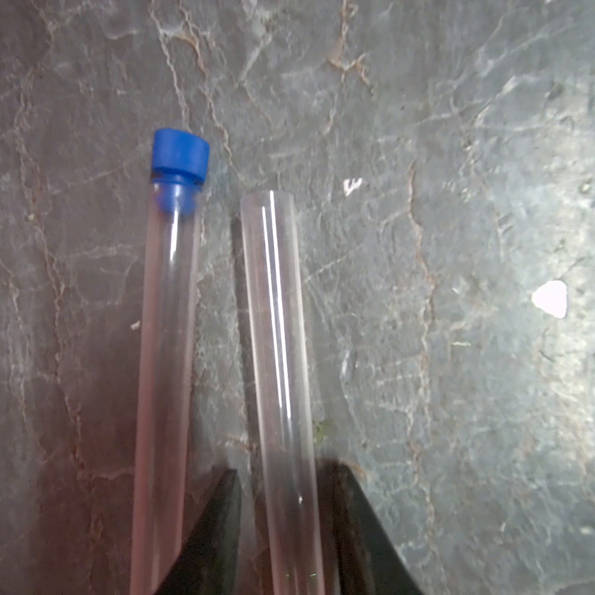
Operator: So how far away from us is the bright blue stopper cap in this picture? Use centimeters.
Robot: 9.2
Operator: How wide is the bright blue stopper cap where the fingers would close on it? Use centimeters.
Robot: 1.5
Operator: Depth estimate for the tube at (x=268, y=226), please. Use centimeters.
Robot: 10.0
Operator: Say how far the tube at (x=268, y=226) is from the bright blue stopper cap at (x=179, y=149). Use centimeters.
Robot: 3.1
